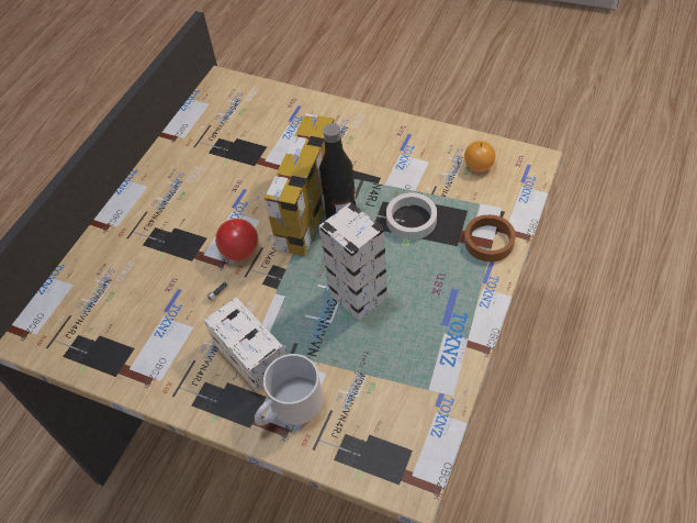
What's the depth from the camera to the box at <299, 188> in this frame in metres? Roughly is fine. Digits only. 1.3
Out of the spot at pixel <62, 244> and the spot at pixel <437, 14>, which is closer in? spot at pixel <62, 244>
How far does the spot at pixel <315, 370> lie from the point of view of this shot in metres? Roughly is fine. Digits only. 1.2
